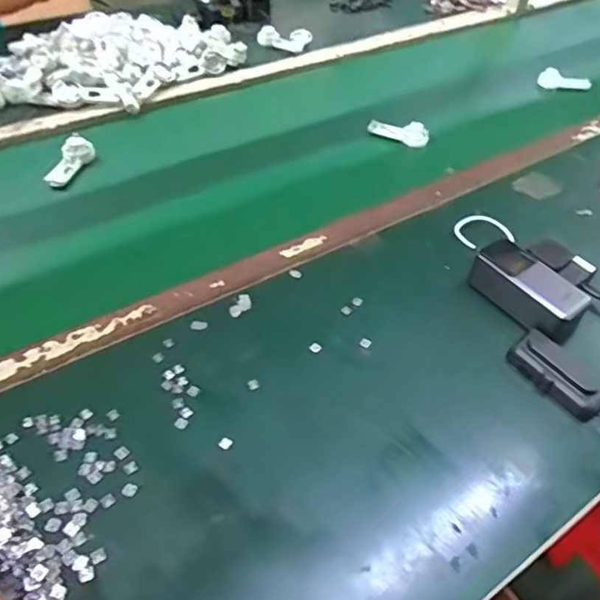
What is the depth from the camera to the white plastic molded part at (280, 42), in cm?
112.8
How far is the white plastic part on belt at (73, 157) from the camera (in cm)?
80.0
